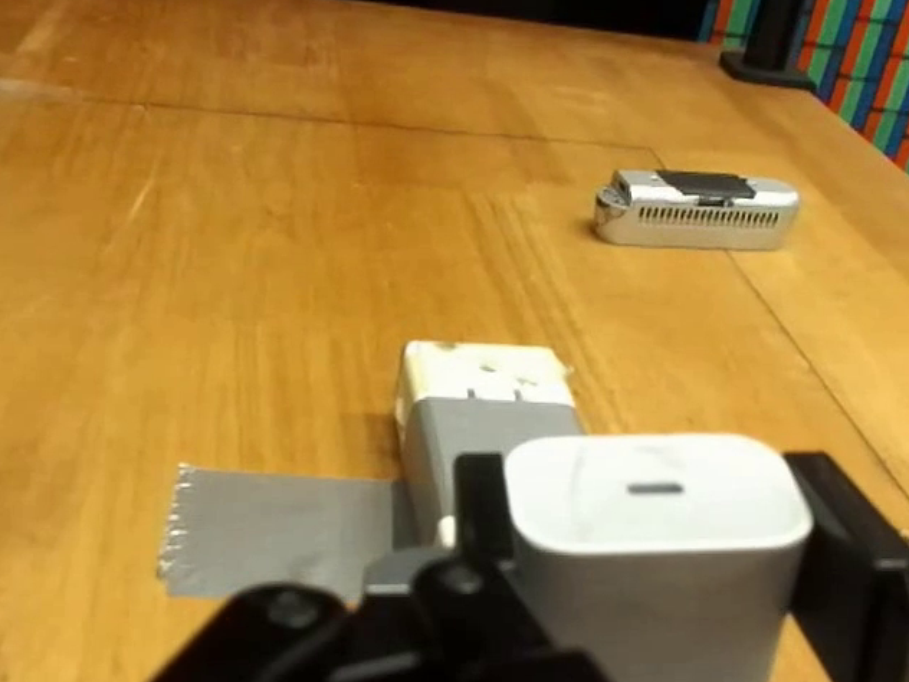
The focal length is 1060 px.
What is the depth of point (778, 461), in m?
0.16
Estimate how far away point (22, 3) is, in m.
0.57
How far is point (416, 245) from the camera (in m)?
0.41
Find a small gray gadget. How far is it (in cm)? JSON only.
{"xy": [693, 223], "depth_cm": 43.4}
